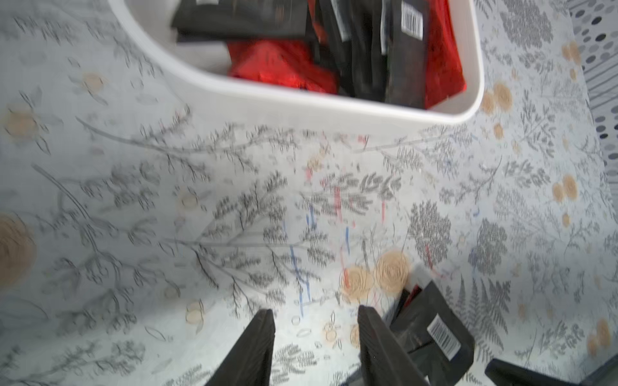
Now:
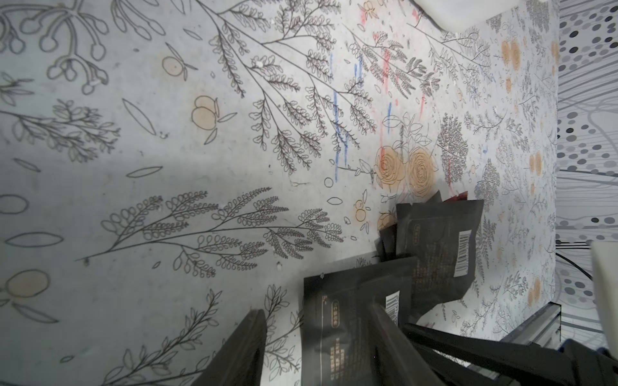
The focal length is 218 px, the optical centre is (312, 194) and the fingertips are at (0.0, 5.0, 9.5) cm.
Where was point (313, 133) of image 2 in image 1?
[276, 288]
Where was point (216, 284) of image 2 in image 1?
out of view
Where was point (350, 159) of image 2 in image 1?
[313, 292]
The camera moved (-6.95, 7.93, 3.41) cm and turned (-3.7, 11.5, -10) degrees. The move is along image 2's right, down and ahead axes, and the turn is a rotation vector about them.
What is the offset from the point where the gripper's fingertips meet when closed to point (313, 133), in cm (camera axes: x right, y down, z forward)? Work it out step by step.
In image 1: (276, 288)
Lens distortion: small
Corrected for the turn = (276, 288) rotated by (3.7, -11.5, 10) degrees = (215, 265)
Parallax in y = 265 − 133 = 132 px
Pixels from centre = 265 − 194 = 71 px
Depth = (focal length × move down − pixels from centre × move ahead) / parallax = (218 × 7.93 − 71 × 3.41) / 132 = (1728.74 − 242.11) / 132 = 1486.63 / 132 = 11.3 cm
Right of the camera ≈ 0.0 cm
Down from the camera ≈ -2.9 cm
Offset = (right, down, depth) − fingertips = (0.0, -2.9, 11.3) − (0.0, 5.0, 9.5) = (0.0, -7.9, 1.8) cm
Between the fingers? no
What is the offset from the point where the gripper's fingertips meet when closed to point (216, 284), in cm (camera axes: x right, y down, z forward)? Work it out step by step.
In image 1: out of view, so can't triangulate
Estimated depth ≈ 9.5 cm
Right of the camera ≈ -4.2 cm
Down from the camera ≈ 3.7 cm
Offset = (right, down, depth) − fingertips = (-4.2, 3.7, 9.5) − (0.0, 5.0, 9.5) = (-4.2, -1.3, 0.0) cm
Between the fingers? maybe
